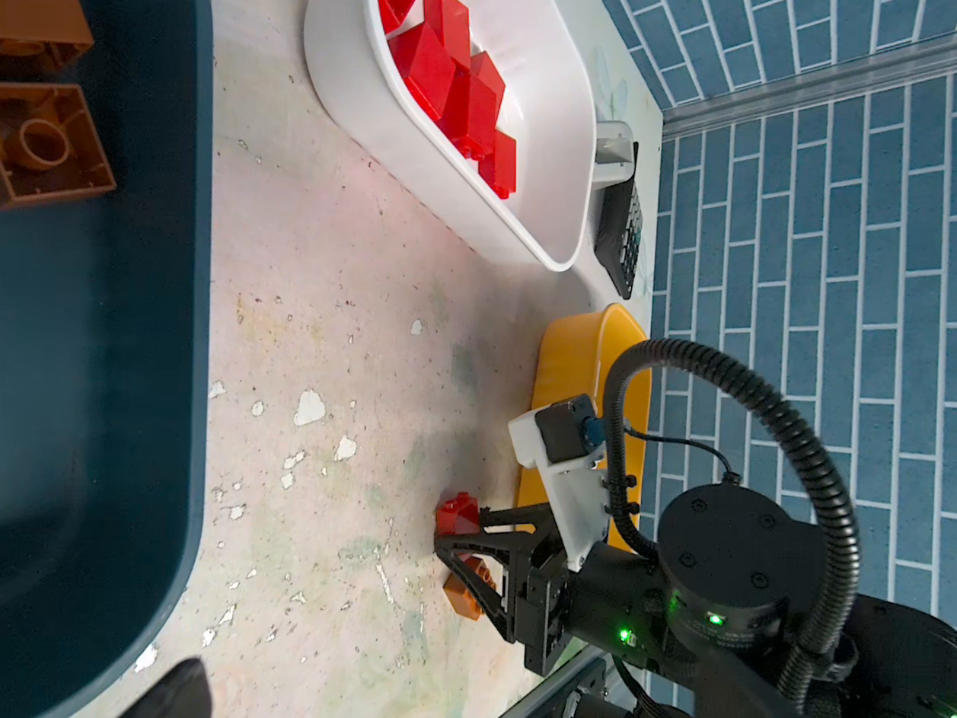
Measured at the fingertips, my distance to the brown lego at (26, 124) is 19.8 cm.
